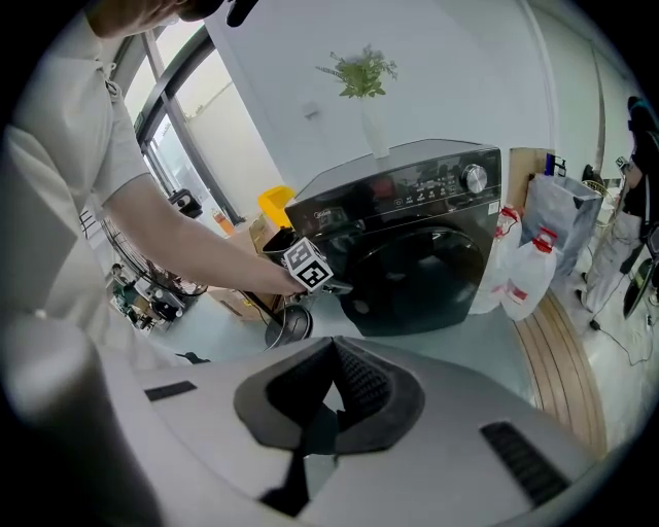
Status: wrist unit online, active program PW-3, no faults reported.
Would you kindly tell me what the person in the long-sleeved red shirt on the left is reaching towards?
The shirt is actually white and short-sleeved; they're reaching towards the machine's front.

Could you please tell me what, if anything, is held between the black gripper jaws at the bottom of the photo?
Nothing, as far as I can see.

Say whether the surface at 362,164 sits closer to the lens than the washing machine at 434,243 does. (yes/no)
No.

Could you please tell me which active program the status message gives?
The active program is PW-3.

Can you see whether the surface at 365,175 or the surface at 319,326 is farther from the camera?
The surface at 319,326.

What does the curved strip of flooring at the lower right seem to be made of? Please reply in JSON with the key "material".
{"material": "wood or wood-look planks"}

